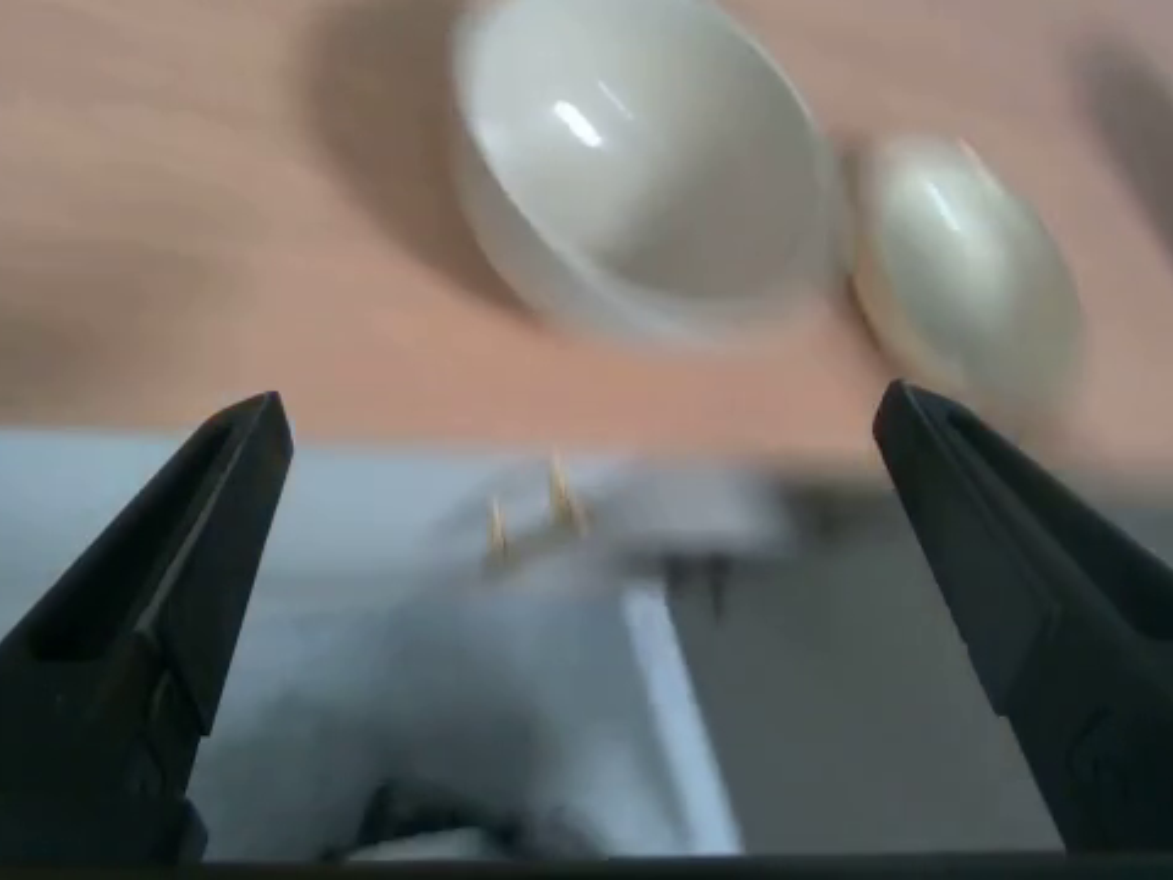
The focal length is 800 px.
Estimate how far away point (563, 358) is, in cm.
29.8
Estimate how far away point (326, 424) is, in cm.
26.1
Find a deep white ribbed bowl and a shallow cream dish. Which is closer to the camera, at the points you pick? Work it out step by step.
Deep white ribbed bowl: pixel (641, 160), depth ≈ 30.6 cm
Shallow cream dish: pixel (964, 265), depth ≈ 36.8 cm
Depths: 30.6 < 36.8
Closer to the camera: deep white ribbed bowl
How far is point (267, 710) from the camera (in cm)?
91.1
